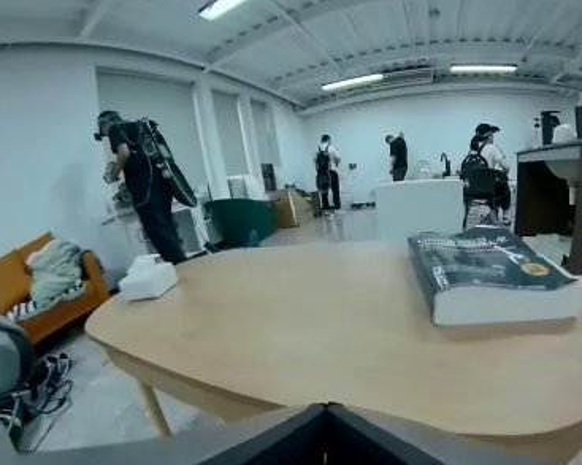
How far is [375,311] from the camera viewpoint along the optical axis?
264mm

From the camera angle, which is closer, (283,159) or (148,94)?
(148,94)

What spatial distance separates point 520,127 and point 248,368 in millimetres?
6275

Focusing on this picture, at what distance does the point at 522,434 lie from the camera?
0.072 m

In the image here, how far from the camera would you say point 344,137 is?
545.3cm

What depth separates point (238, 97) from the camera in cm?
423.7

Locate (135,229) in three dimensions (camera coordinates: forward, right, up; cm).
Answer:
(191.9, -130.9, 7.0)

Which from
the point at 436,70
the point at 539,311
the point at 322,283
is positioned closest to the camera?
the point at 539,311

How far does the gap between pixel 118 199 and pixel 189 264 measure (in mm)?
2251

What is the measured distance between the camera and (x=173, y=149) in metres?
3.205

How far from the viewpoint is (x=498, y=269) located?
0.713 feet

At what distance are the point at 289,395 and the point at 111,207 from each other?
9.176ft

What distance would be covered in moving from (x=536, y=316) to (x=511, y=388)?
0.362 ft

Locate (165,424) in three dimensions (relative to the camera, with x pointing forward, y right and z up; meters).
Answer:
(0.559, -0.413, -0.558)

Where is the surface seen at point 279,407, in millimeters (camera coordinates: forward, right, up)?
(159, -13, -137)

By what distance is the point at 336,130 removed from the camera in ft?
18.097

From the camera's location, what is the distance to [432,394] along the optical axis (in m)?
0.130

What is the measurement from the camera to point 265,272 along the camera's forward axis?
500 millimetres

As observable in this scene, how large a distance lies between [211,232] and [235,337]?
11.160 feet

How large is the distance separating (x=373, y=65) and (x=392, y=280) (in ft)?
15.549

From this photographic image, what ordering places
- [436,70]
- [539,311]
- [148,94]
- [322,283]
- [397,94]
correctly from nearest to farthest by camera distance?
[539,311]
[322,283]
[148,94]
[436,70]
[397,94]

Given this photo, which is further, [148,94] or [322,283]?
[148,94]
